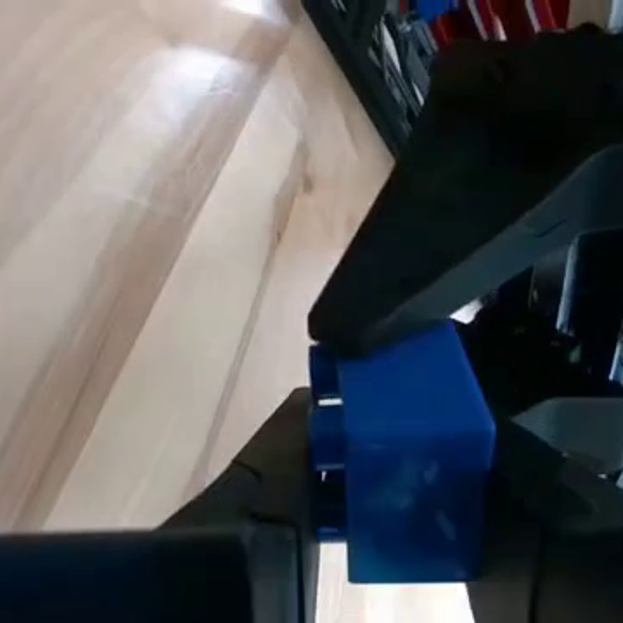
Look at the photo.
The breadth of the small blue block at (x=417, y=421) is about 1.9 centimeters.
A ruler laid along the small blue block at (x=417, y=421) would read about 3.5 centimeters.
